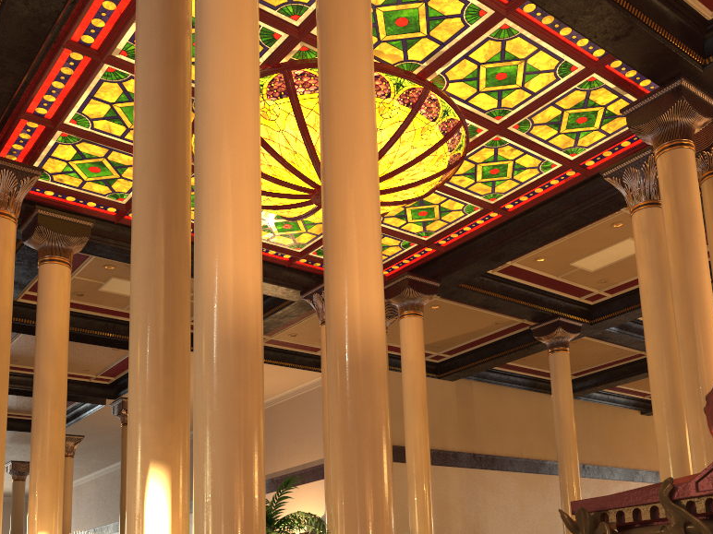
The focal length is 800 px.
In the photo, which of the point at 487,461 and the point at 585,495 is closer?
the point at 487,461

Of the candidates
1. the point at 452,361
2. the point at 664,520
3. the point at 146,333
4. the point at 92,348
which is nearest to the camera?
the point at 664,520

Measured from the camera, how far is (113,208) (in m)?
10.3

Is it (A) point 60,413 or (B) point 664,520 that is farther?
(A) point 60,413

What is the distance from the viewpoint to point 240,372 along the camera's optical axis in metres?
3.95

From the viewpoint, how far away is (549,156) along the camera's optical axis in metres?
9.44

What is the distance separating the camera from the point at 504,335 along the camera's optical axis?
50.7ft

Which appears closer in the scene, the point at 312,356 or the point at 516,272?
the point at 516,272

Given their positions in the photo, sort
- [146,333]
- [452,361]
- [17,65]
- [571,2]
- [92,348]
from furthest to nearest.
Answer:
[452,361] > [92,348] > [17,65] > [571,2] > [146,333]

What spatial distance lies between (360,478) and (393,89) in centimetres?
471

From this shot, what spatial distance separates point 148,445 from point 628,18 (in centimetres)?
521

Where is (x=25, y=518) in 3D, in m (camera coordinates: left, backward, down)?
(13.54, -32.37, 10.27)

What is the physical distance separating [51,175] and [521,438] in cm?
1219

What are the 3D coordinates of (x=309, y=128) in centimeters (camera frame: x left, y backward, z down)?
(46, -816, -128)

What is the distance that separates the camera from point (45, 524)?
27.6ft

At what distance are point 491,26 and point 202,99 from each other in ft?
12.1

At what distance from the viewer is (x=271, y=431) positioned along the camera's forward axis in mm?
19231

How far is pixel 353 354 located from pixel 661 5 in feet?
15.2

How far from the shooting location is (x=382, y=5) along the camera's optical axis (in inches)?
287

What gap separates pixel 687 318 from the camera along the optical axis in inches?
282

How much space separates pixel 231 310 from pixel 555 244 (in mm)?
8478

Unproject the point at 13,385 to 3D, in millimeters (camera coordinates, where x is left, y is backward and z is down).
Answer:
(6814, -16250, 2383)

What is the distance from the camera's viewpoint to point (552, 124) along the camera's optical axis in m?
8.94
